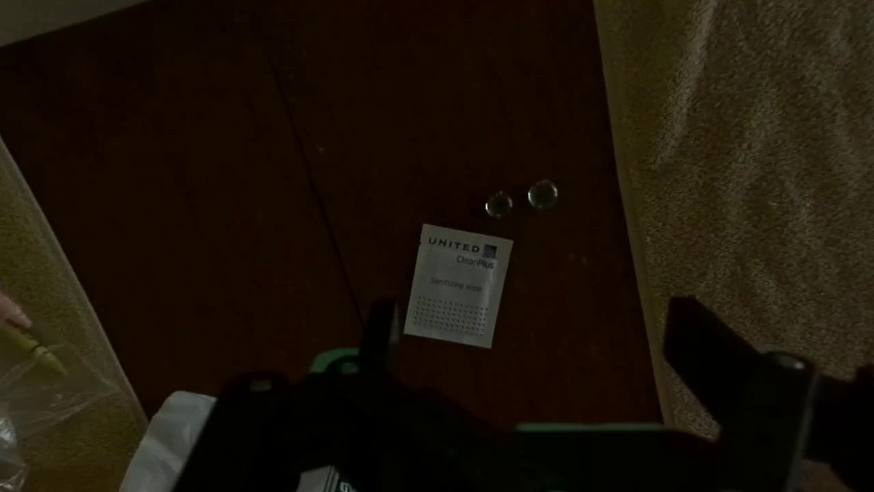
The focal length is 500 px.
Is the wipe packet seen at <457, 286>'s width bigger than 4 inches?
Nope
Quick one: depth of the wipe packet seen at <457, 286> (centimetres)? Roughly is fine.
36 centimetres
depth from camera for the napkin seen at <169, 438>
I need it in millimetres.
344 millimetres
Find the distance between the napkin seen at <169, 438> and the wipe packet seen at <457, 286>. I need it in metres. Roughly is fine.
0.22 metres
